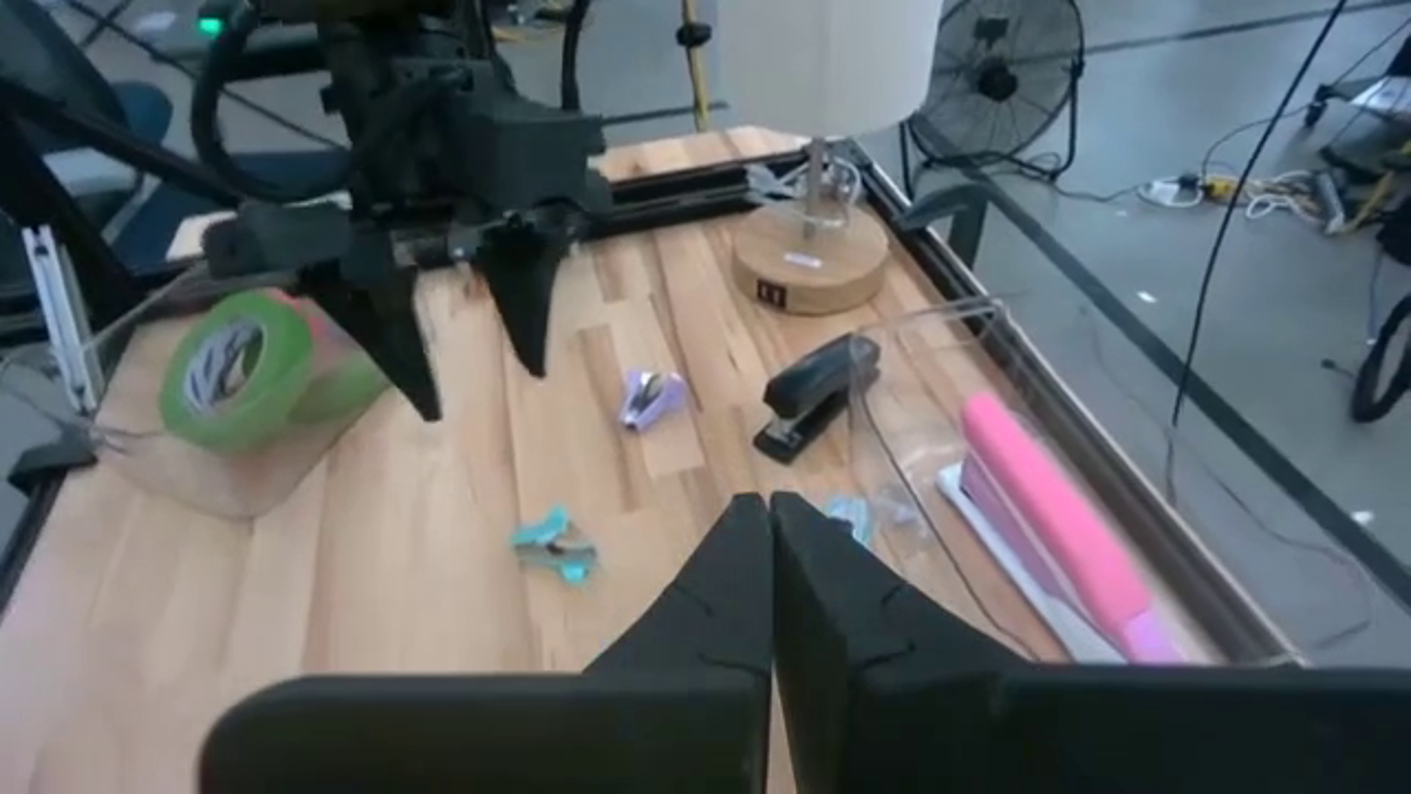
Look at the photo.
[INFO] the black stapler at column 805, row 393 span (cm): 12.0
